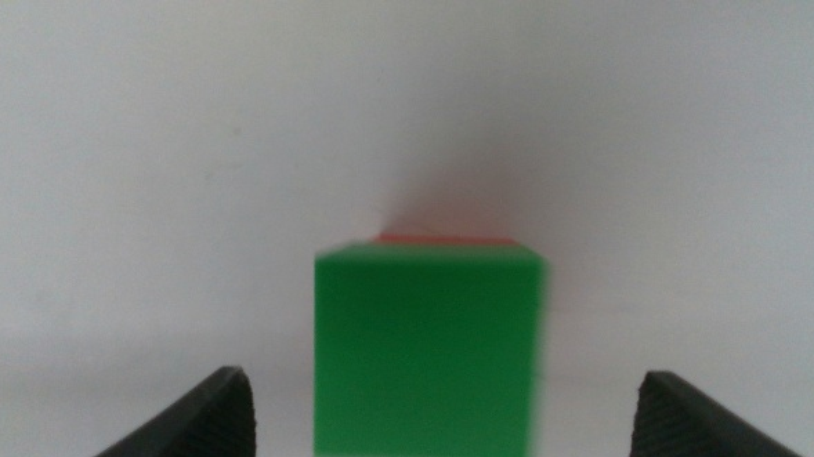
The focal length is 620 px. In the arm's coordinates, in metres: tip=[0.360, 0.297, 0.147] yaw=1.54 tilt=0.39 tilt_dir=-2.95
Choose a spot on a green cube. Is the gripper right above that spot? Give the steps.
Green cube: at (426, 354)
Going straight down, the gripper lands at: (441, 407)
Error right in the image ≈ -0.003 m
Error up in the image ≈ 0.011 m
Image right, in the arm's axes = (cos(yaw), sin(yaw)) = (cos(1.54), sin(1.54)) = (0.031, 1.000)
Image up, in the arm's axes = (-sin(yaw), cos(yaw)) = (-1.000, 0.031)
Move = error right * image right + error up * image up = -0.003 * (0.031, 1.000) + 0.011 * (-1.000, 0.031) = (-0.011, -0.003) m
Target = tip + move = (0.360, 0.297) + (-0.011, -0.003) = (0.349, 0.294) m
Distance to move = sqrt((-0.011)^2 + (-0.003)^2) = 0.011 m
Lined up (within 0.02 m)? 0.011 < 0.02, so yes
